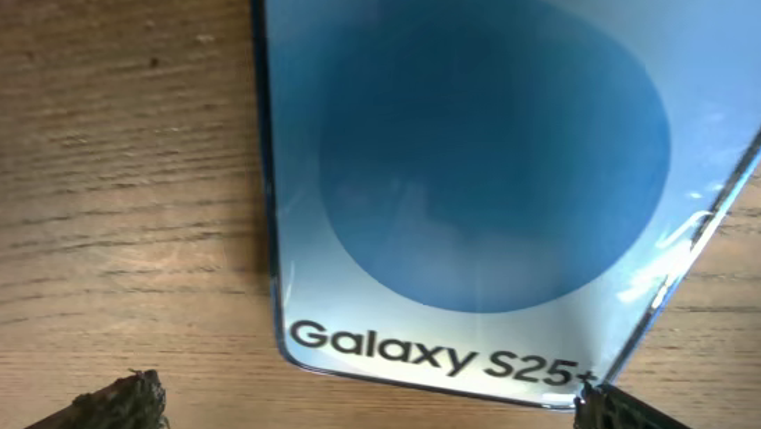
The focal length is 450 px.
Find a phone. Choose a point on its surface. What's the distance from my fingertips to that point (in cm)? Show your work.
Where the fingertips would meet: at (374, 404), depth ≈ 9.5 cm
Phone: at (515, 137), depth ≈ 6.8 cm
Forward = object depth - fingertip depth = 6.8 - 9.5 = -2.7 cm
Right of the fingertips ≈ 2.2 cm
Down from the fingertips ≈ -5.0 cm
Straight-line distance = sqrt(forward^2 + right^2 + down^2) = sqrt((-2.7)^2 + 2.2^2 + (-5.0)^2) = 6.1 cm
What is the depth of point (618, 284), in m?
0.082
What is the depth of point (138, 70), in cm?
7.7
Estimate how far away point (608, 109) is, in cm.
6.5
